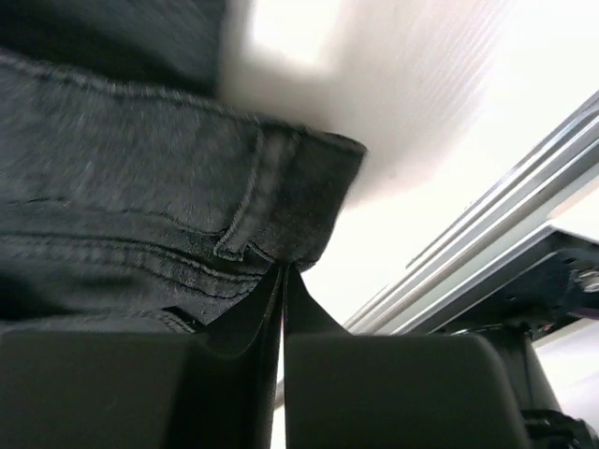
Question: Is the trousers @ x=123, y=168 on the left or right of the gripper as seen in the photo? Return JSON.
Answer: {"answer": "left"}

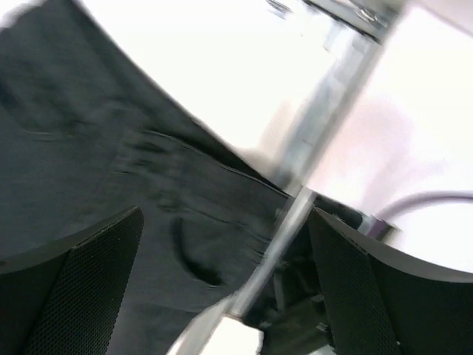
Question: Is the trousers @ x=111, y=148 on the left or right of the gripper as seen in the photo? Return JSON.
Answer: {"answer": "left"}

